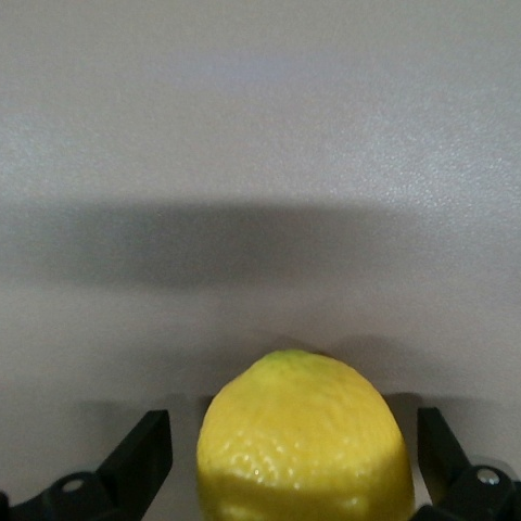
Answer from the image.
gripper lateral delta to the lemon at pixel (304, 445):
right: 6 mm
